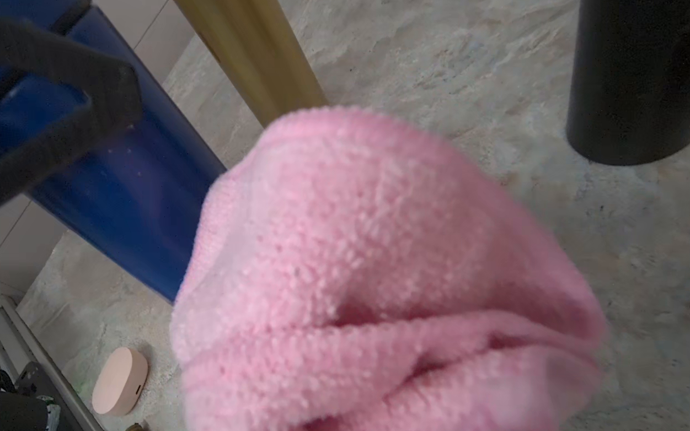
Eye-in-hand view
**Could you check which is nearer to the camera, the bunched pink cloth at column 374, row 346 or the spot at column 526, row 1?**
bunched pink cloth at column 374, row 346

**I need to know: is the spot at column 492, row 135 over 24 centimeters from the camera? Reply YES or NO.**
YES

**Need to know the nearer one: the thermos at column 121, row 199 or the spot at column 320, row 317.**
spot at column 320, row 317

